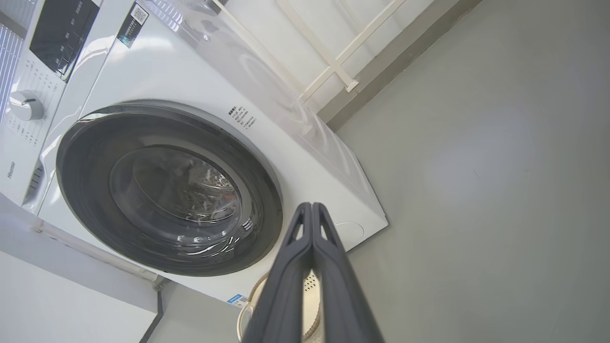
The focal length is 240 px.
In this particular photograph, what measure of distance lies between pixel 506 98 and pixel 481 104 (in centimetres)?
5.8

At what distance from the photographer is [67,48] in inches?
13.57

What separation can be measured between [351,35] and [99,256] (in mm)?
1994

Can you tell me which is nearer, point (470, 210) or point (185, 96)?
point (185, 96)

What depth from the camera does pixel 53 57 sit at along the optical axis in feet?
1.15

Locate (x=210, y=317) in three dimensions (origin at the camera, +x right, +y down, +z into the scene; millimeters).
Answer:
(-404, 626, 973)

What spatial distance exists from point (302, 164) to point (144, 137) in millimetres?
292

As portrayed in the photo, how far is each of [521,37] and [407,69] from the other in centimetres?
46.4

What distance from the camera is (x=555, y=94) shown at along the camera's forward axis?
0.48m

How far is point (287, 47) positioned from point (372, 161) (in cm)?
67.3

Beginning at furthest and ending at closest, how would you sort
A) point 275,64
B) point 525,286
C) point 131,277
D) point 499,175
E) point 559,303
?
point 131,277
point 275,64
point 499,175
point 525,286
point 559,303

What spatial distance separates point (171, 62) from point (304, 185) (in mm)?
320

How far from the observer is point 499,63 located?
0.66 metres

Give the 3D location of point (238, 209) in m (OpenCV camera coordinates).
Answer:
(-0.152, 0.089, 0.527)

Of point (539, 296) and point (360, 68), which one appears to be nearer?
point (539, 296)

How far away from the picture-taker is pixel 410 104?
0.88 meters

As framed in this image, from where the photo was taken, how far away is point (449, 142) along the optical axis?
0.62 m

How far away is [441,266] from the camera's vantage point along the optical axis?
1.467 feet

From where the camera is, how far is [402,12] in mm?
1107

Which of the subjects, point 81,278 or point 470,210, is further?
point 81,278

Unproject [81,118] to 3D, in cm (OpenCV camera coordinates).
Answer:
(-37.1, -8.6, 37.0)

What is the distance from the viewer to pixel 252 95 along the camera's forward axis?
420 mm

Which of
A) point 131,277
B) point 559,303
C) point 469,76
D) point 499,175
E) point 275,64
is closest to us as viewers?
point 559,303
